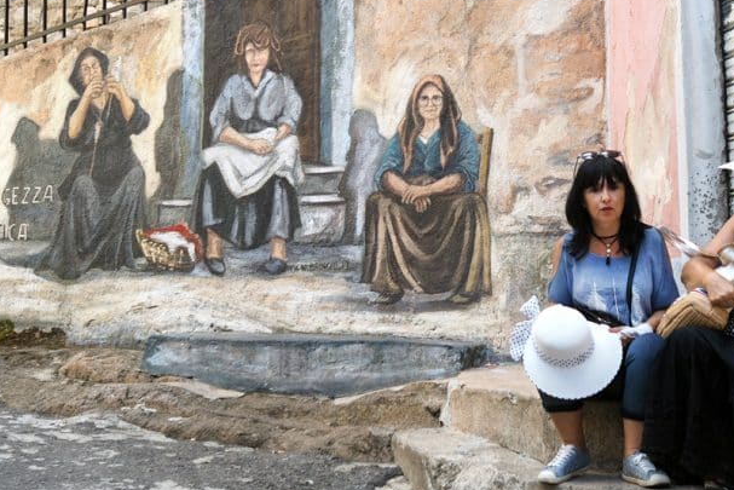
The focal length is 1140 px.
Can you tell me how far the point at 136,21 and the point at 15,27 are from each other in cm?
405

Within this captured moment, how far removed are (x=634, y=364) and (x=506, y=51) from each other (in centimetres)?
339

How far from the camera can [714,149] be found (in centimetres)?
492

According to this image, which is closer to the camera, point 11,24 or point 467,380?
point 467,380

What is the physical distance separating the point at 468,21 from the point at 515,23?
30cm

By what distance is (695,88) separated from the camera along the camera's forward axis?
494cm

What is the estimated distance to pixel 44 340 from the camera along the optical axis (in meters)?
7.57

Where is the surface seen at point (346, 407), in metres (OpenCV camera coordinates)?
(-0.10, 0.81, 5.71)

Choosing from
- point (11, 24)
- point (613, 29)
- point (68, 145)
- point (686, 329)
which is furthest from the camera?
point (11, 24)

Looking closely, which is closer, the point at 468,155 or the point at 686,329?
the point at 686,329

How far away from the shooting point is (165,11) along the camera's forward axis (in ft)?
24.9

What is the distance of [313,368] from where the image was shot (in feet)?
20.0

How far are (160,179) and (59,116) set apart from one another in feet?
3.10

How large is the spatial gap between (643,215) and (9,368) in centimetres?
380

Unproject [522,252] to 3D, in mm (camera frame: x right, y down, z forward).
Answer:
(881, 41, 6392)

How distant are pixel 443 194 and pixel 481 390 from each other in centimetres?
227

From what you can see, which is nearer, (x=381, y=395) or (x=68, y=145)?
(x=381, y=395)

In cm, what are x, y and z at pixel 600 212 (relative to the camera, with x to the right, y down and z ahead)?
(78, -11, 376)

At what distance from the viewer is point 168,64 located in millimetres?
7523

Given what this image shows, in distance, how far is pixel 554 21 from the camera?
21.1 ft

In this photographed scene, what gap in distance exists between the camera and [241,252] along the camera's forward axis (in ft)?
23.4

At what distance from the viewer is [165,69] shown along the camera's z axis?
7537 mm

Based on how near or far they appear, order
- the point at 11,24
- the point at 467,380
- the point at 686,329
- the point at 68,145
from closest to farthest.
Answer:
the point at 686,329, the point at 467,380, the point at 68,145, the point at 11,24
